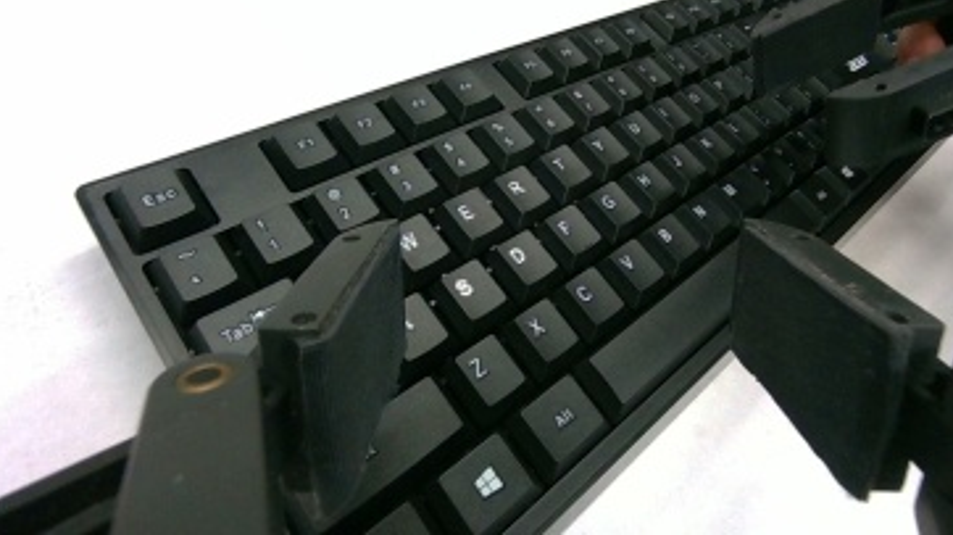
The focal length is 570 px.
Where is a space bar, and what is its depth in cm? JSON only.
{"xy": [641, 357], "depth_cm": 15.4}
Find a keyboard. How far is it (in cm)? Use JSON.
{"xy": [567, 162], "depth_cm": 18.3}
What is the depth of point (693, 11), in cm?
26.3
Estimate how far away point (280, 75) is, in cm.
19.9
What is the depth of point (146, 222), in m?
0.132
